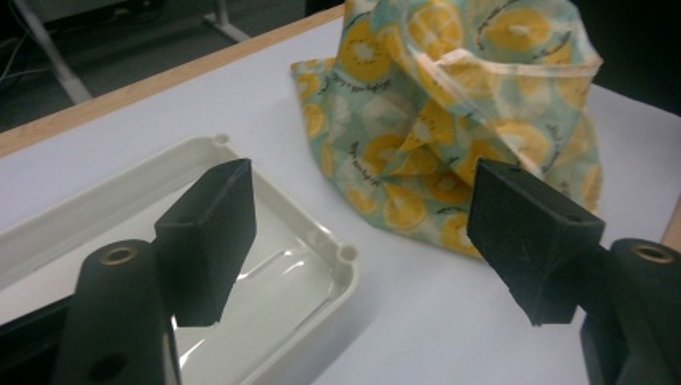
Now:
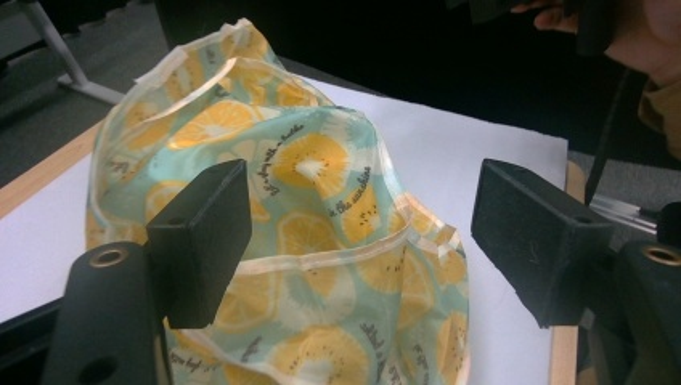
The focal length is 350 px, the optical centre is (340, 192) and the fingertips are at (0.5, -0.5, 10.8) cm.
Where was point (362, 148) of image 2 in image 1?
[564, 22]
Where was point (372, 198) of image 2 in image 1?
[568, 52]
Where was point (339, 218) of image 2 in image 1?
[540, 60]
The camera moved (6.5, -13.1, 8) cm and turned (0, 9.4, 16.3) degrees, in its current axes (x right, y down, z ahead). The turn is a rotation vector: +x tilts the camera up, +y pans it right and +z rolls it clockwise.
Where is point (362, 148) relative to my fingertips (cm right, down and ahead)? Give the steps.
In image 1: (564, 22)
Lens distortion: small
Without the rotation = (564, 22) rotated by (0, -9.4, -16.3) degrees = (440, -10)
Disparity in y = -10 − 148 = -158 px
Pixels from centre = -10 − 192 = -202 px
Depth = (focal length × move down − pixels from centre × move ahead) / disparity = (350 × (-13.1) − (-202) × 8) / (-158) = (-4585 − (-1616)) / (-158) = -2969 / (-158) = 18.8 cm
Right of the camera = (x − centre x) × depth / focal length = (362 − 340) × 18.8 / 350 = 1.2 cm
Down from the camera = (y − centre y) × depth / focal length = (148 − 192) × 18.8 / 350 = -2.4 cm
From the fingertips = (right, down, depth) − fingertips = (1.2, -2.4, 18.8) − (0.5, -0.5, 10.8) = (0.7, -1.9, 8.0) cm
Would the fingertips close on that exact spot? no
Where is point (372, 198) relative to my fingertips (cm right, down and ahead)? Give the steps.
In image 1: (568, 52)
Lens distortion: small
Without the rotation = (568, 52) rotated by (0, -9.4, -16.3) degrees = (451, 16)
Disparity in y = 16 − 198 = -182 px
Pixels from centre = 16 − 192 = -176 px
Depth = (focal length × move down − pixels from centre × move ahead) / disparity = (350 × (-13.1) − (-176) × 8) / (-182) = (-4585 − (-1408)) / (-182) = -3177 / (-182) = 17.5 cm
Right of the camera = (x − centre x) × depth / focal length = (372 − 340) × 17.5 / 350 = 1.6 cm
Down from the camera = (y − centre y) × depth / focal length = (198 − 192) × 17.5 / 350 = 0.3 cm
From the fingertips = (right, down, depth) − fingertips = (1.6, 0.3, 17.5) − (0.5, -0.5, 10.8) = (1.1, 0.8, 6.7) cm
Would the fingertips close on that exact spot? no
